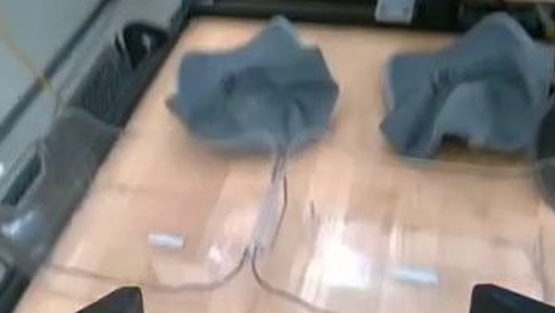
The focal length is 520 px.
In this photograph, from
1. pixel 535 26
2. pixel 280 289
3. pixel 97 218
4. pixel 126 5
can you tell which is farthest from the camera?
pixel 126 5

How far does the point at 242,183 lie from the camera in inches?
22.94

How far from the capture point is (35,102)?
212.2 centimetres

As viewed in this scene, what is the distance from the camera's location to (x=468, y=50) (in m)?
0.649

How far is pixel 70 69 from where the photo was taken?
7.338 ft

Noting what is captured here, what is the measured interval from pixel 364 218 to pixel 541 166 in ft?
0.598

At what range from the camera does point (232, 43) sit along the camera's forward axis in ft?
2.523

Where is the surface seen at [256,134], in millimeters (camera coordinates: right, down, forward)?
(-25, -24, 603)

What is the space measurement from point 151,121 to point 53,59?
6.135 feet

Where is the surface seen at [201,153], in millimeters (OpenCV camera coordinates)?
(-92, -3, 621)

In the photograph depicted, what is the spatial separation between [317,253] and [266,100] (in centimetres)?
22.0

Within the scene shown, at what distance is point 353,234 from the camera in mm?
522

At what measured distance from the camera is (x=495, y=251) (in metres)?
0.496

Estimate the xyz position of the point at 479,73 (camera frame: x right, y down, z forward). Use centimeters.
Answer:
(22.6, -9.1, 60.1)

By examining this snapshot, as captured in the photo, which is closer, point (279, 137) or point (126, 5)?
point (279, 137)

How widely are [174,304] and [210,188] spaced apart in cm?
14.7

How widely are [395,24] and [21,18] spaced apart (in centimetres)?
237.7

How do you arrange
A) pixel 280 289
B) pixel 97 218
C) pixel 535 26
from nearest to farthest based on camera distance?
1. pixel 280 289
2. pixel 97 218
3. pixel 535 26

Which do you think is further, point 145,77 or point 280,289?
point 145,77

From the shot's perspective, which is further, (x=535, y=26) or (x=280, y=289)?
(x=535, y=26)

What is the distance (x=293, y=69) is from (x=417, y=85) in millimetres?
151

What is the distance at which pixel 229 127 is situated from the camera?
2.015 ft

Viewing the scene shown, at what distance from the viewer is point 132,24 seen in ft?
2.524
